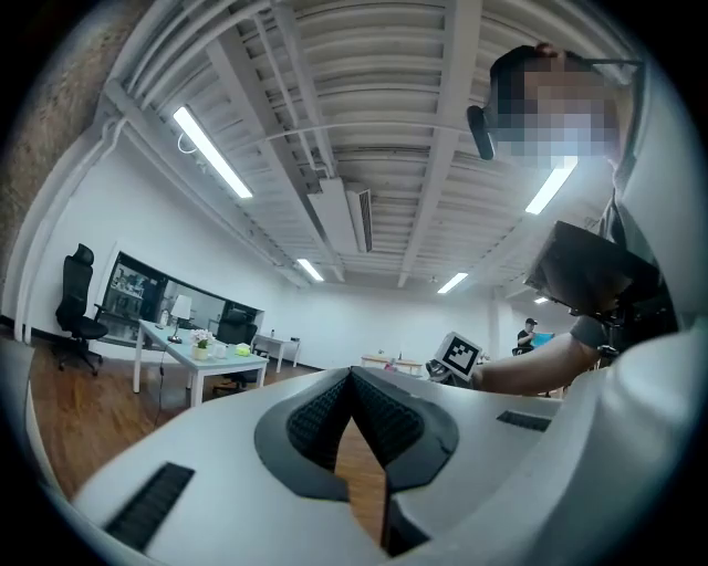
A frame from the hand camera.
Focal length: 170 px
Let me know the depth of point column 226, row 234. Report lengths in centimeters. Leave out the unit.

275.2

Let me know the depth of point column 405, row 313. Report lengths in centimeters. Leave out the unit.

422.1

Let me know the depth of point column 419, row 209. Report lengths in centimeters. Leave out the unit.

207.1

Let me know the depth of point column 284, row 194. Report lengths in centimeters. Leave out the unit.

224.6

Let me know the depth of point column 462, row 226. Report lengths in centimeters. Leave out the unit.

238.9

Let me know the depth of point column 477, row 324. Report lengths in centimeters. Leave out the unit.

390.1

